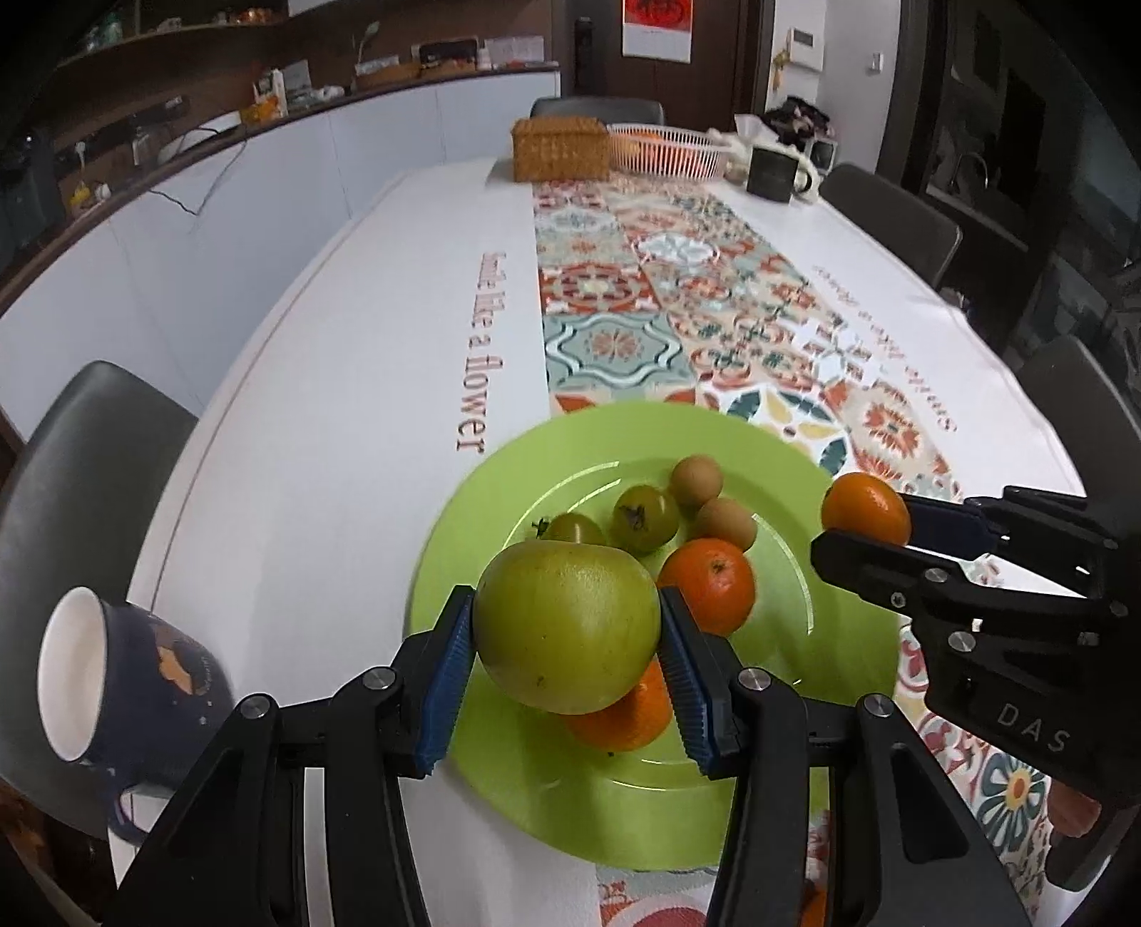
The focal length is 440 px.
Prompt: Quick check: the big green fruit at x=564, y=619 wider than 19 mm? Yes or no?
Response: Yes.

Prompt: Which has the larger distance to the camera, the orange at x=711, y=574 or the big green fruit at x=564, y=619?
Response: The orange.

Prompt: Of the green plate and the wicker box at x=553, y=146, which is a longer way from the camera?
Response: The wicker box.

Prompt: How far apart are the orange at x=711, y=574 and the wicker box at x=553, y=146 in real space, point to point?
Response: 679 mm.

